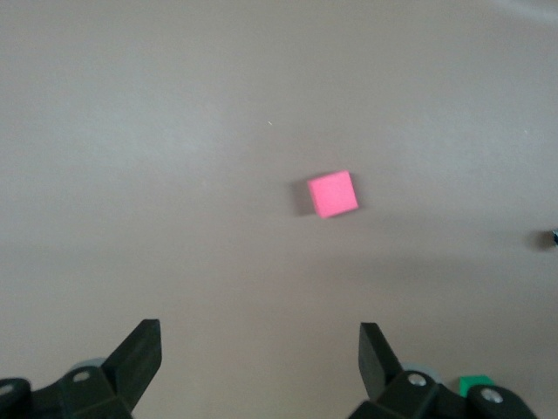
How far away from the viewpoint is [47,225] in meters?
0.576

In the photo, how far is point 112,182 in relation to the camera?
0.569 metres

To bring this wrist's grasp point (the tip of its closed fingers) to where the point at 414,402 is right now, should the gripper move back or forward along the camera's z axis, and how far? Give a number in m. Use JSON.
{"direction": "back", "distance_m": 0.070}

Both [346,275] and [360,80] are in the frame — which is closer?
[360,80]

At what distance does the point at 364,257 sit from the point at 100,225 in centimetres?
46.1

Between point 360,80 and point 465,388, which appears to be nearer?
point 360,80

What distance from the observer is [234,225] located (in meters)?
0.581

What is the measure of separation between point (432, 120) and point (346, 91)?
153 millimetres

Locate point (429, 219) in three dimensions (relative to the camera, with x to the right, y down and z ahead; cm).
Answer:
(25.7, 1.1, 58.5)

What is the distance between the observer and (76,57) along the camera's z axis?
543 millimetres

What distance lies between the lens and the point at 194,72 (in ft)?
1.801

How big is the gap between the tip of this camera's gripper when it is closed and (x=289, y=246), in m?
0.424

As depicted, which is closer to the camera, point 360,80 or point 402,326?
point 360,80

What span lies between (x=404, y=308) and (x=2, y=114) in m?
0.761

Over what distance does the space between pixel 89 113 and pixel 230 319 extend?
1.389 feet

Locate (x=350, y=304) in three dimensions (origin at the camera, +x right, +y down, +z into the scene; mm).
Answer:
(123, 162, 602)

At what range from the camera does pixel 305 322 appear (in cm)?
60.5

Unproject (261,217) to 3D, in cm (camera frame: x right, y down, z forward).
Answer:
(-3.5, 0.8, 58.0)

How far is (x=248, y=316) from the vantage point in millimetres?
602

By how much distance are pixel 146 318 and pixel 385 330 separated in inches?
16.91

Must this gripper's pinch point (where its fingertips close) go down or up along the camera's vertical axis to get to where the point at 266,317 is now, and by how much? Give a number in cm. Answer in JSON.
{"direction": "down", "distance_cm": 12.3}

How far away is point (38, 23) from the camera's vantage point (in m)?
0.537

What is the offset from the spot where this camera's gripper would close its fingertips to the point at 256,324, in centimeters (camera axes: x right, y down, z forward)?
(-3.4, 13.6, 44.0)

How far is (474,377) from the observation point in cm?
62.0

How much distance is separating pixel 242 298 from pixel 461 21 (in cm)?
58.9
